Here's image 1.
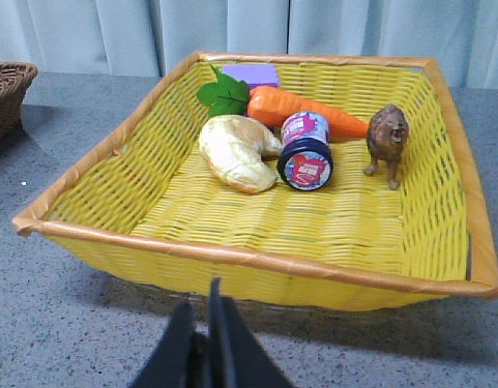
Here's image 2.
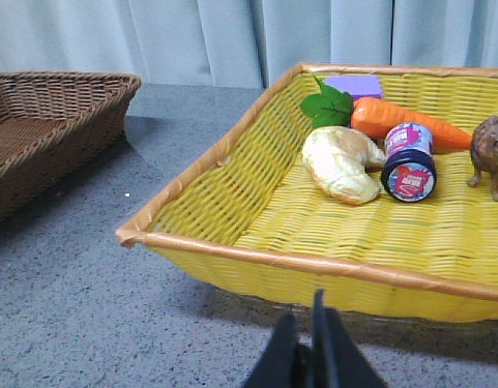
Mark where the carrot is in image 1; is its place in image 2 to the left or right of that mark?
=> right
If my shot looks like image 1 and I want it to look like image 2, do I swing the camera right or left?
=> left
